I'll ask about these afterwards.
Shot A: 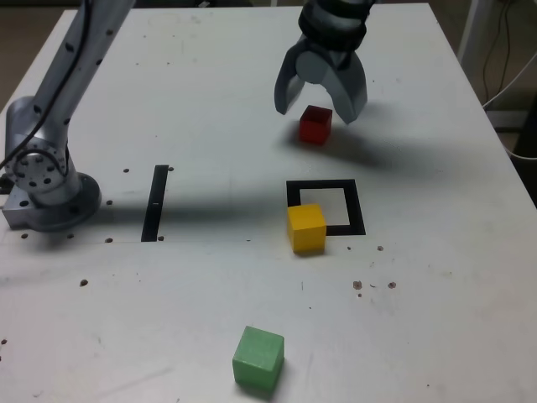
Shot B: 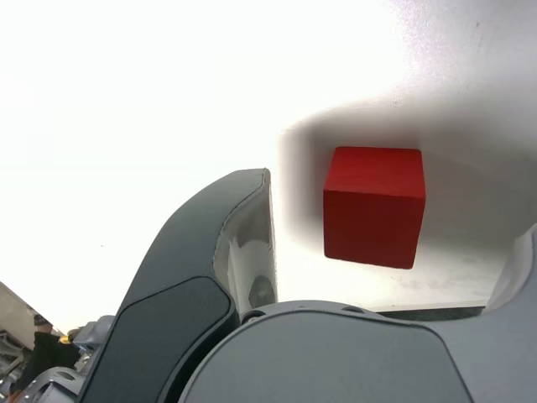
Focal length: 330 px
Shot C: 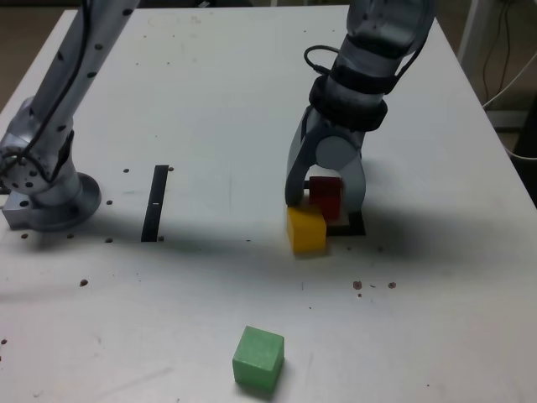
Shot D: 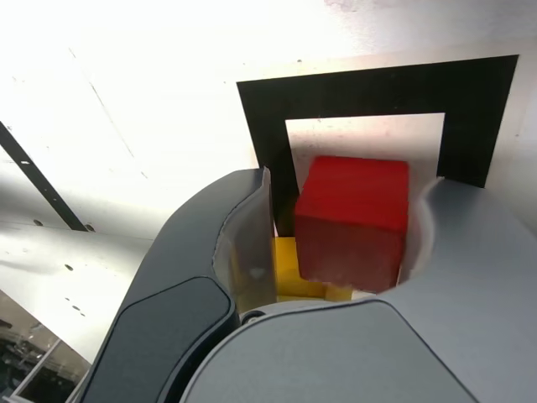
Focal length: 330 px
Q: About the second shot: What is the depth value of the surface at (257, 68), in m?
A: It's about 0.154 m away.
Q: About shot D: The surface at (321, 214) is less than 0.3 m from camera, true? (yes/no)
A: Yes.
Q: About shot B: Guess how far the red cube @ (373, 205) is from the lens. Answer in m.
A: 0.133 m.
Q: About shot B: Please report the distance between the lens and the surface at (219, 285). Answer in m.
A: Close to 0.072 m.
